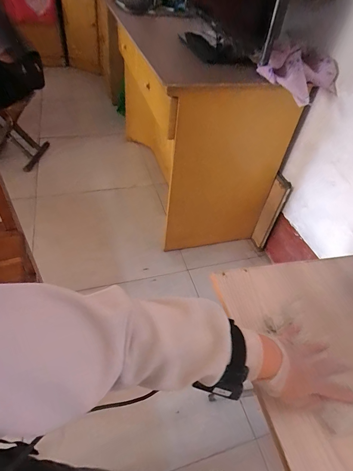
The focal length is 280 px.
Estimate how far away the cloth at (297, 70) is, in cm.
78.4
